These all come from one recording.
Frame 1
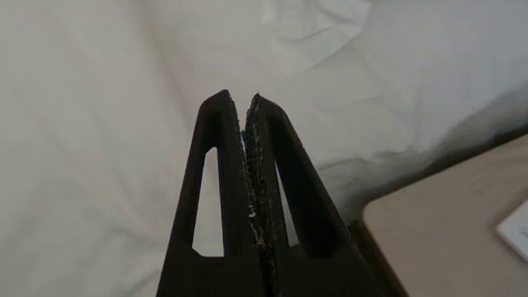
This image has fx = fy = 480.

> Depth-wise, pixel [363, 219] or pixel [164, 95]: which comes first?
Pixel [164, 95] is nearer.
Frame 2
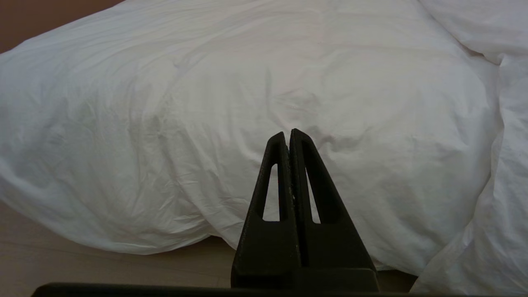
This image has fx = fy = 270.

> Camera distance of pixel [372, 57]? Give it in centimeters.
Roughly 55.5 cm from the viewpoint.
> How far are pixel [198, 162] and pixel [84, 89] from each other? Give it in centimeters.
Roughly 29.3 cm in a straight line.
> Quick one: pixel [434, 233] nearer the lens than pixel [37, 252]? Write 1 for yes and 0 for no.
1
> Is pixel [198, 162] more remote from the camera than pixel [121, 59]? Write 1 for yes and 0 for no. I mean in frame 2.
0
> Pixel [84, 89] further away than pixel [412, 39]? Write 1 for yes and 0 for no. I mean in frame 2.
0
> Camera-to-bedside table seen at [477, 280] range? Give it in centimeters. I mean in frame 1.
49.5 cm or so.
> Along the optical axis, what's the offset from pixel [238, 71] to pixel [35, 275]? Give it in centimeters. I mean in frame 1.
That's about -14.2 cm.
